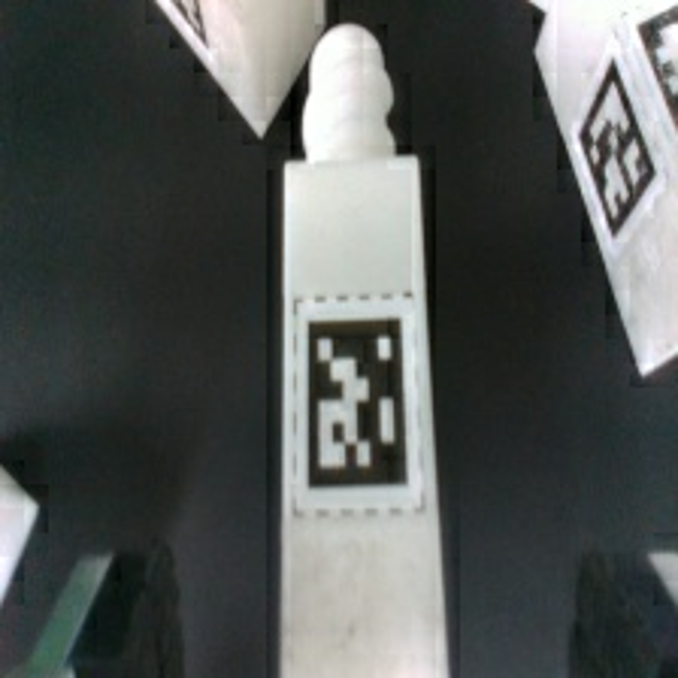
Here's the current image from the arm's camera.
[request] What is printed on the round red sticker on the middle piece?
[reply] The sticker is rectangular, with a black-and-white pattern.
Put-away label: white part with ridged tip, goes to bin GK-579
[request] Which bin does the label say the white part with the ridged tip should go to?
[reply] The label says it should go to bin GK-579.
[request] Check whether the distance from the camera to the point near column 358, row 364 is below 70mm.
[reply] No
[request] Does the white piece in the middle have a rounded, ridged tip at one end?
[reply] Yes, it does.
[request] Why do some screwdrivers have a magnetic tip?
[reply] A magnetic tip holds steel screws in place so they are less likely to fall while being driven.
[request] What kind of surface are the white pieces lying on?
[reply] A dark, nearly black surface
